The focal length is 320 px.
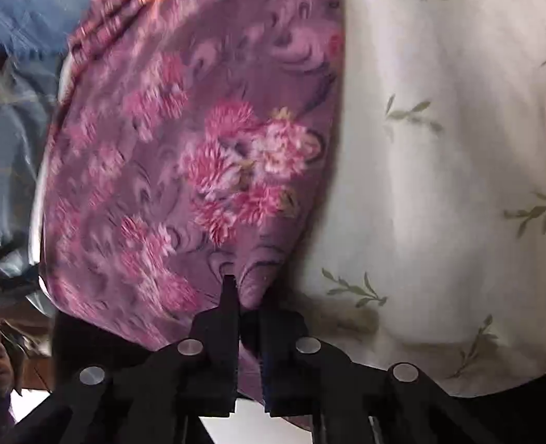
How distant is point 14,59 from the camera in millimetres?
541

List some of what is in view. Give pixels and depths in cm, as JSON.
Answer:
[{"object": "sheet", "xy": [497, 78], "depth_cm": 7.5}]

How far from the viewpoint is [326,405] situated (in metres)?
0.062

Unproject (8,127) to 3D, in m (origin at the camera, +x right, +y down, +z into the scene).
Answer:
(-0.582, -0.201, 0.502)

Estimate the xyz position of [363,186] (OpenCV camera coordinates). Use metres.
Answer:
(0.030, -0.011, 0.102)

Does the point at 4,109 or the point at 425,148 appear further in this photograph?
the point at 4,109

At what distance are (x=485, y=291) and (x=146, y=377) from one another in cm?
9.3

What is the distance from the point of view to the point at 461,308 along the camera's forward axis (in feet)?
0.259

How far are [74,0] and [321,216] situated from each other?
65.7 cm

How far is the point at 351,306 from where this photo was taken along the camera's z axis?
0.336 ft

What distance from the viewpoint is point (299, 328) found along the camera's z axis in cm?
9.5

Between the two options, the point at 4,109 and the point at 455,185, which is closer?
the point at 455,185

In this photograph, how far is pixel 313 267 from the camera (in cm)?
11.2

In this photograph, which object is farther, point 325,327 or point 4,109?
point 4,109

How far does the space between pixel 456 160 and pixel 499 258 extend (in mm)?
32

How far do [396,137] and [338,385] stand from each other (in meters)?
0.075

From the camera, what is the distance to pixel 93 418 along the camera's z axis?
5.1 centimetres

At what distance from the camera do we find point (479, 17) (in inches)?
3.02
